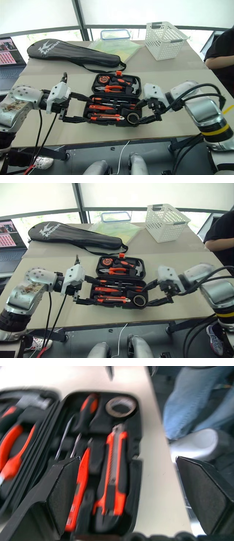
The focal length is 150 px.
<question>Tell me the distance between the camera and the spot at x=67, y=434. Use m. Reply in plain English.</question>
<answer>About 0.232 m from the camera.</answer>
<question>Tell me the distance between the camera and the spot at x=107, y=501. Use m. Reply in plain English.</question>
<answer>About 0.170 m from the camera.</answer>
<question>Tell me the distance between the camera and the knife at x=115, y=472. Use m. Reply in plain English.</question>
<answer>About 0.190 m from the camera.</answer>
<question>Tell me the distance between the camera and the roll at x=120, y=406. Use m. Reply in plain English.</question>
<answer>About 0.262 m from the camera.</answer>
<question>Tell me the distance between the camera and the spot at x=34, y=400. Use m. Reply in plain English.</question>
<answer>About 0.271 m from the camera.</answer>
<question>Tell me the distance between the camera and the spot at x=199, y=466. Use m. Reply in plain English.</question>
<answer>About 0.075 m from the camera.</answer>
<question>How far do you reckon the roll at x=120, y=406 is from the knife at x=115, y=472 in m? Reply in plain English.</question>
<answer>Somewhere around 0.133 m.</answer>
